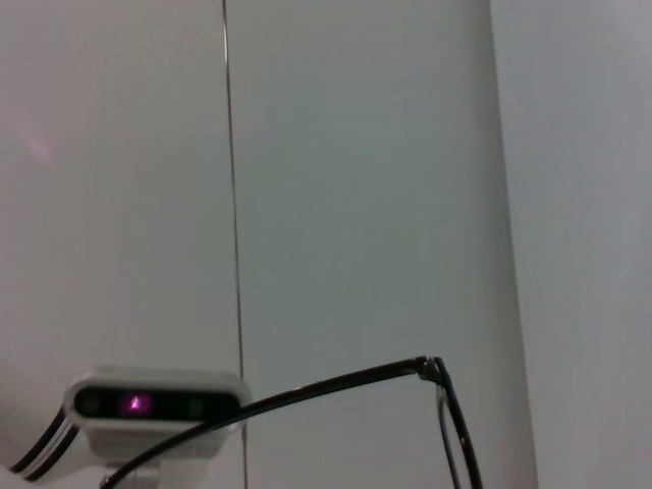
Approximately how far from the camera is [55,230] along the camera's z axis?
709 millimetres

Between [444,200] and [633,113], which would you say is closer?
[633,113]

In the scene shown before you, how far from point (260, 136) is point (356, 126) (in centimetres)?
12.5

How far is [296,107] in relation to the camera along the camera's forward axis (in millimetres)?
779

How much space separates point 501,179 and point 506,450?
14.53 inches

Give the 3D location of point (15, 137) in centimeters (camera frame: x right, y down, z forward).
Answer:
(-35.8, -12.4, 70.5)

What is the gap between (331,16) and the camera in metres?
0.788

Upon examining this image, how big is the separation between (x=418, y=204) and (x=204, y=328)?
318 millimetres

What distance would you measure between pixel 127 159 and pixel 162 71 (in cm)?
11.4

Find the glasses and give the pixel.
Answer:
(428, 369)

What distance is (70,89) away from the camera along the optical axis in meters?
0.721

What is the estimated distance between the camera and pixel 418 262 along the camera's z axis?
2.705ft

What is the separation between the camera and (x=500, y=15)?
801 mm

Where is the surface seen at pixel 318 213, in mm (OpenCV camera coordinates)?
(-19, -42, 784)

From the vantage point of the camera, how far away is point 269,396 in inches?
30.11

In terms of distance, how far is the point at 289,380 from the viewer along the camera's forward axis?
775 millimetres
